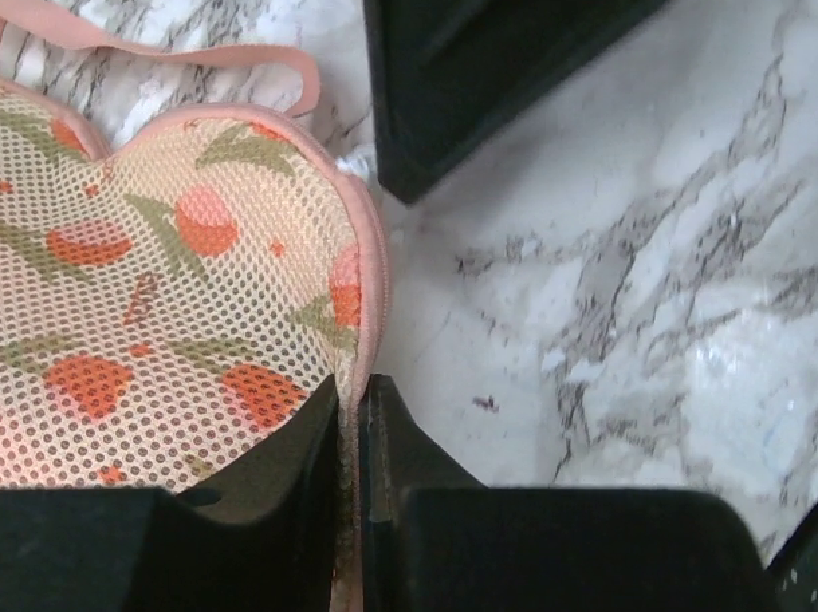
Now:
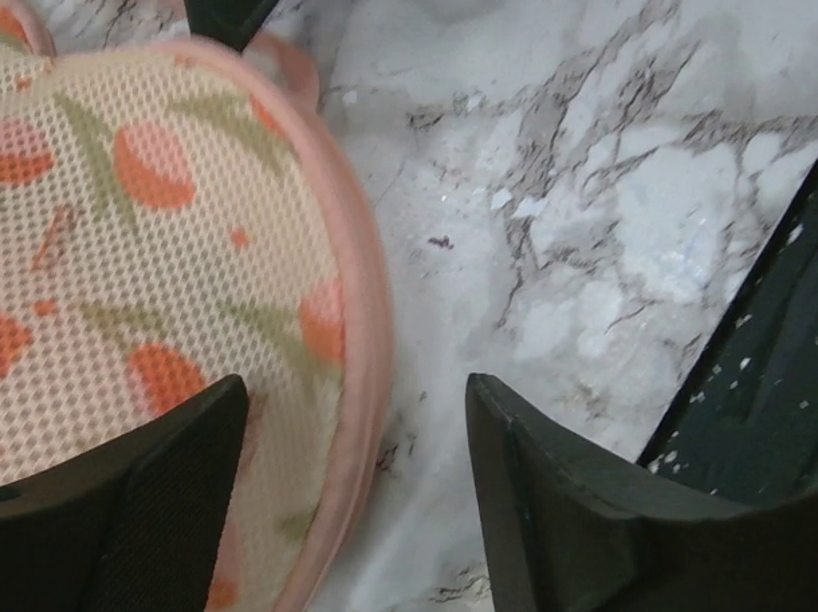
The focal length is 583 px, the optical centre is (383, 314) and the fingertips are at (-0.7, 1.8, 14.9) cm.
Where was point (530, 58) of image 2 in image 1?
[595, 197]
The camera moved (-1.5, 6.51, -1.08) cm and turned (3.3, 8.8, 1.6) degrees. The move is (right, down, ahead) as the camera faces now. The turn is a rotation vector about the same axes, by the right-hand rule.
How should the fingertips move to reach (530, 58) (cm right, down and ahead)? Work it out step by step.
Same point in image 1: (595, 197)
Lens distortion: small
Without the rotation = (595, 197) rotated by (-3.3, -8.8, -1.6) degrees = (494, 231)
Shift in y = 231 - 58 = 173 px
Pixels from centre = 231 - 314 = -83 px
Depth = (focal length * move down - pixels from centre * move ahead) / shift = (583 * 6.51 - (-83) * (-1.08)) / 173 = (3795.33 - 89.64) / 173 = 3705.69 / 173 = 21.4 cm
Right of the camera = (x - centre x) * depth / focal length = (530 - 383) * 21.4 / 583 = 5.4 cm
Down from the camera = (y - centre y) * depth / focal length = (58 - 314) * 21.4 / 583 = -9.4 cm
From the fingertips = (right, down, depth) - fingertips = (5.4, -9.4, 21.4) - (-0.7, 1.8, 14.9) = (6.1, -11.2, 6.5) cm
Between the fingers? no
